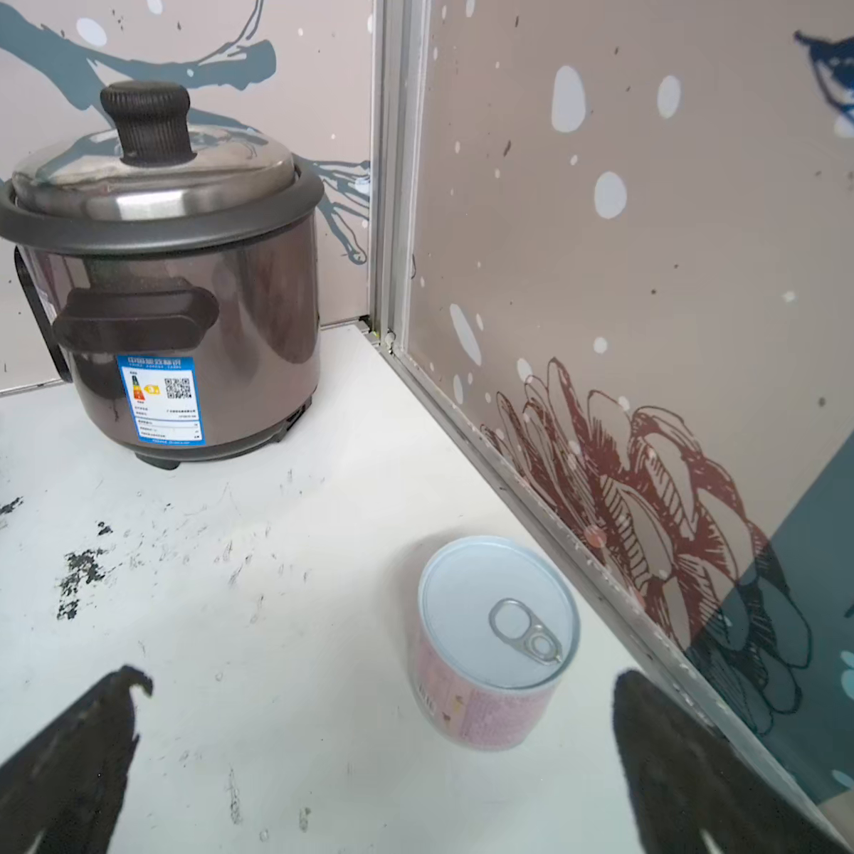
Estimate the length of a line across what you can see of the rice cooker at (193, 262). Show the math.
True span: about 17.5 cm
Edges: (53, 336), (321, 195)
Span in the image = sqrt((321 - 53)^2 + (336 - 195)^2) = 303 px
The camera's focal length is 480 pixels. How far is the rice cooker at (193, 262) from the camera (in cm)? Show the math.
Distance = focal length * true span / span in the image = 480 * 17.5 / 303 = 27.7 cm
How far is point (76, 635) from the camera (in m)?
0.272
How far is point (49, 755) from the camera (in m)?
0.072
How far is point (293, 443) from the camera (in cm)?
39.8
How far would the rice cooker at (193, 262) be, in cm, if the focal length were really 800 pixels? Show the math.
Distance = focal length * true span / span in the image = 800 * 17.5 / 303 = 46.2 cm
